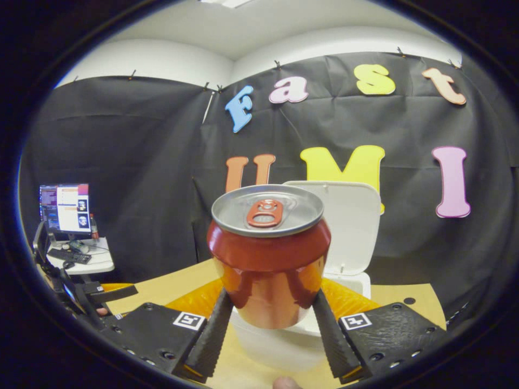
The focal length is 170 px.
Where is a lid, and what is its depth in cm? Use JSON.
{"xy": [259, 211], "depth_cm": 8.2}
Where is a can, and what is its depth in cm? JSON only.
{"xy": [269, 234], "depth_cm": 6.8}
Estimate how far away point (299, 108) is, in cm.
73.7
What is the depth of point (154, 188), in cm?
89.8
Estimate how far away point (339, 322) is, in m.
0.063
